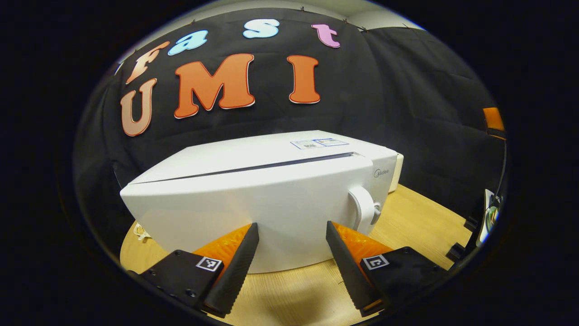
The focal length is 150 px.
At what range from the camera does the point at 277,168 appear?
5.49 inches

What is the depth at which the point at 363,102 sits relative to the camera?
64.9 centimetres

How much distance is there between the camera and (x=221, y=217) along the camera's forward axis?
5.06 inches

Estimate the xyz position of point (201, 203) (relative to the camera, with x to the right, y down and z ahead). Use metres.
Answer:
(-0.085, 0.041, 0.118)

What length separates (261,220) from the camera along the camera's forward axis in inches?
5.50

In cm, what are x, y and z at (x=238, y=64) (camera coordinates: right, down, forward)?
(-21.8, -49.6, 44.4)

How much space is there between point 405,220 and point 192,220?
47.9 cm

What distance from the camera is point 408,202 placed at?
1.165 ft

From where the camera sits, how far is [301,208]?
0.145 meters

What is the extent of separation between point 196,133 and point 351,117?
2.466 ft

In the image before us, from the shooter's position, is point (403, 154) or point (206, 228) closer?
point (206, 228)

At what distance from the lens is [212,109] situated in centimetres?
49.6

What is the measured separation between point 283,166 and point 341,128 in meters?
0.661

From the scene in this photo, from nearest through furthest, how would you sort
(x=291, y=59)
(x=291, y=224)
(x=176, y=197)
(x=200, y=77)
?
(x=176, y=197), (x=291, y=224), (x=200, y=77), (x=291, y=59)

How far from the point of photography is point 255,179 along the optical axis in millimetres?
127

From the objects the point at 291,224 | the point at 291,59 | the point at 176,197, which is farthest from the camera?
the point at 291,59

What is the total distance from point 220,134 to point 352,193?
572 mm

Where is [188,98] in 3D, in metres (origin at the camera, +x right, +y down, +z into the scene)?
(-0.422, -0.325, 0.431)

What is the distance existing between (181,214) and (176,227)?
3.2 centimetres

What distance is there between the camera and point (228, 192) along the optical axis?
0.121 meters

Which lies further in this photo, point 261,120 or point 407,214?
point 261,120

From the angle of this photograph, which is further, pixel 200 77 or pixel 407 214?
pixel 200 77

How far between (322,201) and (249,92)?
581 millimetres
